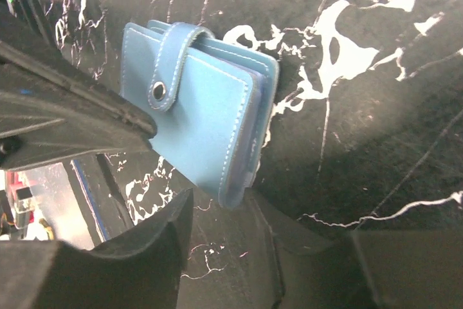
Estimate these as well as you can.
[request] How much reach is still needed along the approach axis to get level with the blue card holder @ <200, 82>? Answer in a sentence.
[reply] Projected onto the approach axis, the distance from the fingertips to the blue card holder @ <200, 82> comes to 3 cm.
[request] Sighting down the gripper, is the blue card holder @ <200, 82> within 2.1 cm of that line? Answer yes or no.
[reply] No
